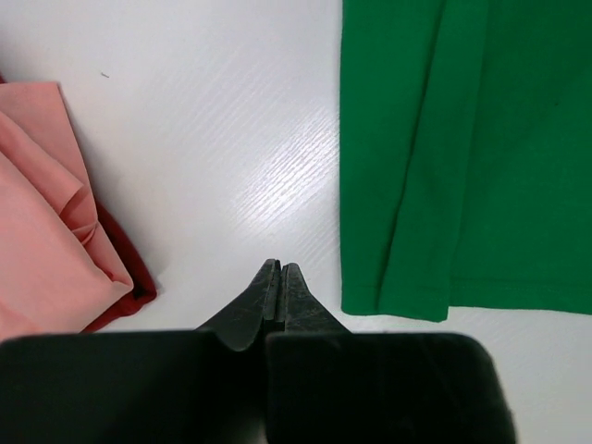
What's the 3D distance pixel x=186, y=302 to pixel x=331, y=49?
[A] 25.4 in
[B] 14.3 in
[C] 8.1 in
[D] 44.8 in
C
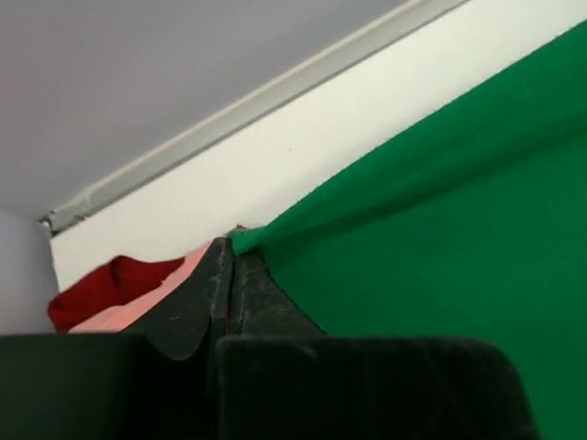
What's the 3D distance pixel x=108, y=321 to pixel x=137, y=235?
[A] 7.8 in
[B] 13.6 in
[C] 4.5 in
C
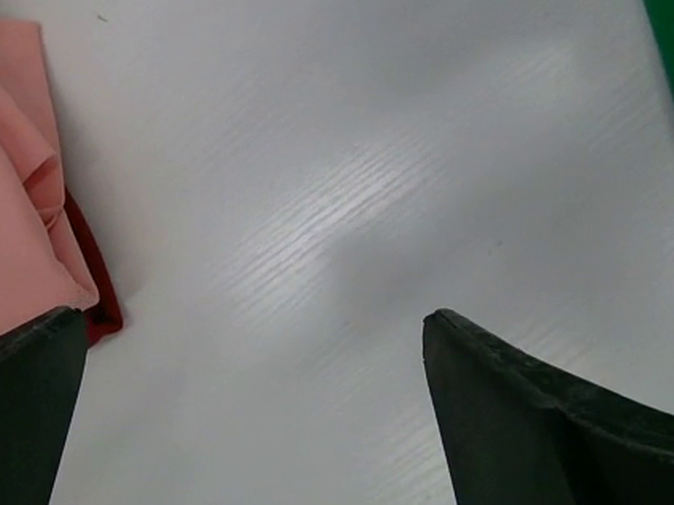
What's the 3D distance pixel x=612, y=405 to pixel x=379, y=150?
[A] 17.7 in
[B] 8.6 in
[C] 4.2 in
B
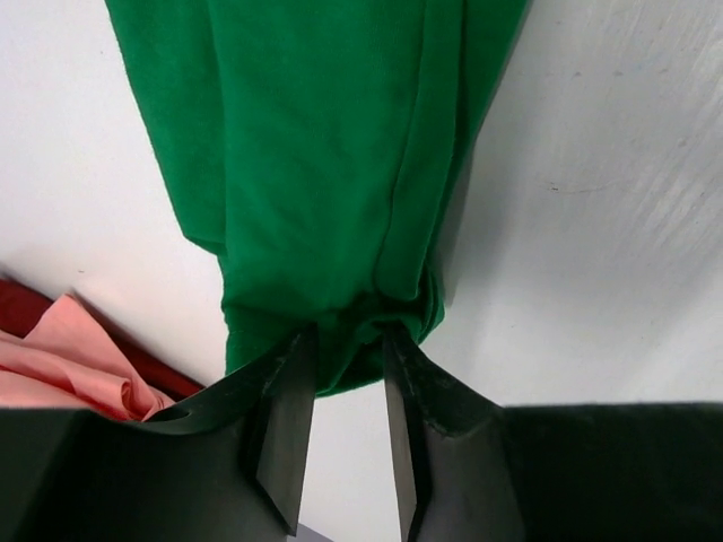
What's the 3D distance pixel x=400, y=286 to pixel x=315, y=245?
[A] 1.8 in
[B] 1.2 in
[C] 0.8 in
B
